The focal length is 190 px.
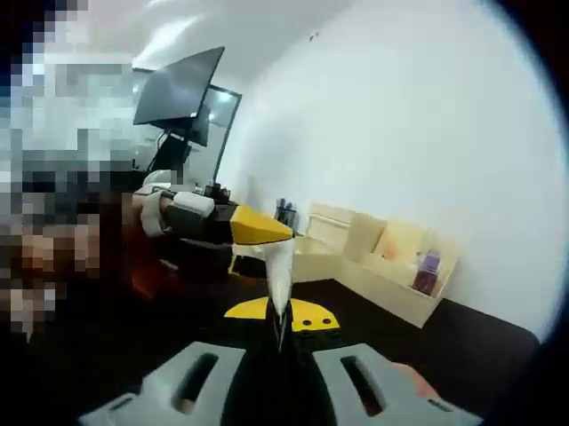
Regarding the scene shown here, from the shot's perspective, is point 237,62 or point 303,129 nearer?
point 303,129

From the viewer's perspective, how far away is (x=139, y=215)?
13.0cm

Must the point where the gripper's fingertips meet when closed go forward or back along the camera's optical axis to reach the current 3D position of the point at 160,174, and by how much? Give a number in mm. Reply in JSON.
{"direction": "forward", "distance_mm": 60}

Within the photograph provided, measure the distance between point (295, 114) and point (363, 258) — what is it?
39.42 inches

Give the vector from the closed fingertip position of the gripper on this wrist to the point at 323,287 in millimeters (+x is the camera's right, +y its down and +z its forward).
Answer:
(64, 81, 194)

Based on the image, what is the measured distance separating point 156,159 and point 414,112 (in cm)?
115.8

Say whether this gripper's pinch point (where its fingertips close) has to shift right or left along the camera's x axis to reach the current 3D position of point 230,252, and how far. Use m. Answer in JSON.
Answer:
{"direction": "left", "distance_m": 0.059}

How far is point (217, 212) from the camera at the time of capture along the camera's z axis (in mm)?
138

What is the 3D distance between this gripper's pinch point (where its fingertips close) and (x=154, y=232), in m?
0.127

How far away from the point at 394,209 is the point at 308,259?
351 millimetres

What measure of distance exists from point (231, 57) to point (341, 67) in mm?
1710

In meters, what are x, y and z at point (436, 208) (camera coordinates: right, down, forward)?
(0.411, -0.012, 0.381)

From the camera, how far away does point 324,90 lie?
865 mm

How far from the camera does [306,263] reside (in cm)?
31.9

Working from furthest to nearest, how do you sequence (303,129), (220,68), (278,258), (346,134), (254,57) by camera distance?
(220,68) → (254,57) → (303,129) → (346,134) → (278,258)

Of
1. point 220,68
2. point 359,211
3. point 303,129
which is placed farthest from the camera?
point 220,68

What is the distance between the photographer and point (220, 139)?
2465 mm

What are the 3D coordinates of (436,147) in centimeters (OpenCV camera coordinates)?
(44.1, -18.7, 38.2)

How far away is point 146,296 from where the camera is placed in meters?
0.130

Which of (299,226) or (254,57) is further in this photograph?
(254,57)

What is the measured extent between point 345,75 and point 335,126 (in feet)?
1.057

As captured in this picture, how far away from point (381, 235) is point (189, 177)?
8.380 ft

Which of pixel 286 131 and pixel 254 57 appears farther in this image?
pixel 254 57

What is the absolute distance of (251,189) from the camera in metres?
1.428

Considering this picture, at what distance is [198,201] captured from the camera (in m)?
0.136

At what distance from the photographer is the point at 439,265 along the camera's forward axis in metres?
0.285

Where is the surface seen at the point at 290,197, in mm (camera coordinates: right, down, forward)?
(42, -79, 975)
